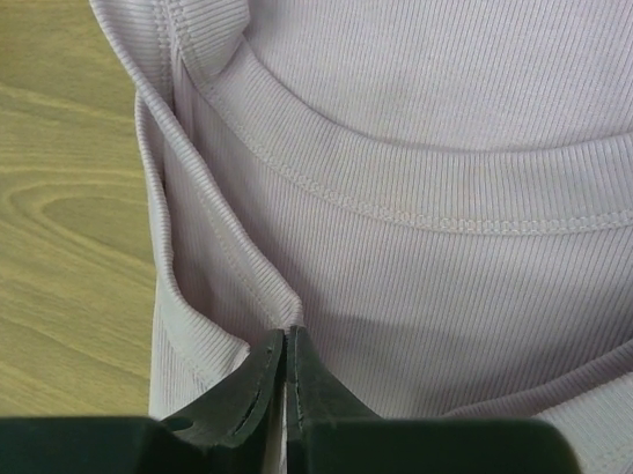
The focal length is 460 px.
Direction check: does moving the ribbed cloth at pixel (428,184) to the neckline at pixel (610,182) mean going left or right in the image?
Answer: right
do the fingertips undershoot the ribbed cloth at pixel (428,184) when the gripper goes 15 mm forward?
Answer: yes
